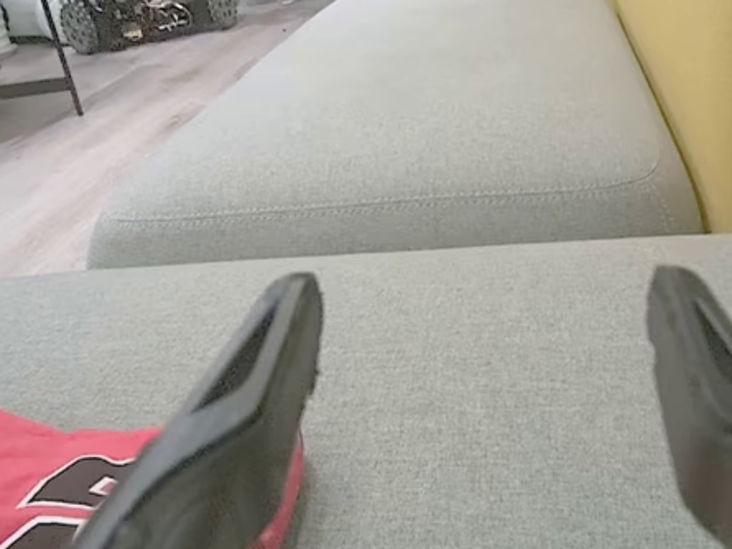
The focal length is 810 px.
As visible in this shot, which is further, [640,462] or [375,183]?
[375,183]

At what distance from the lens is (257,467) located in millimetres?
87

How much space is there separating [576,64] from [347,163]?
32.9 centimetres

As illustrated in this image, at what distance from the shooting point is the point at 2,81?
312.3 centimetres

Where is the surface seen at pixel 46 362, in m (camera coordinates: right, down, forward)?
(-0.166, 0.046, 0.453)

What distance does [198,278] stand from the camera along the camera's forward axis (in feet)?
1.77

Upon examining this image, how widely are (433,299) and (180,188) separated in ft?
1.31

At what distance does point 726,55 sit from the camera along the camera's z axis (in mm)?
599

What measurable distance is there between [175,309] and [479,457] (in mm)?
236

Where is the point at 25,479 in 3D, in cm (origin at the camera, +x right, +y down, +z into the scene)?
(-11.7, 7.1, 30.3)

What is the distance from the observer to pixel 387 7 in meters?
1.31

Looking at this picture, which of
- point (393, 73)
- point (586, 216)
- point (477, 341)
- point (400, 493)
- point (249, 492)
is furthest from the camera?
point (393, 73)

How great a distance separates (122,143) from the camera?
2.17 metres

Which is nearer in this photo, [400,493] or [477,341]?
[400,493]

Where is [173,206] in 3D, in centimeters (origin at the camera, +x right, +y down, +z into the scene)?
(-17.2, -6.3, 76.2)

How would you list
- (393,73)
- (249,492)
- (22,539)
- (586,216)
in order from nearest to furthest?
(249,492) → (22,539) → (586,216) → (393,73)

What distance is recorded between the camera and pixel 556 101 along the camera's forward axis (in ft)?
2.58

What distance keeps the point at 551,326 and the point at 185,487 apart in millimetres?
334

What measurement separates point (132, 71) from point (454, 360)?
9.242 feet

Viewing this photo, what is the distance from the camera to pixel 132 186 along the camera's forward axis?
2.655 feet

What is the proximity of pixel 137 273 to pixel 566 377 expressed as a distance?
1.075ft

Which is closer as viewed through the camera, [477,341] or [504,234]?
[477,341]

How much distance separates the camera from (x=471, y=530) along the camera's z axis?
0.955 ft
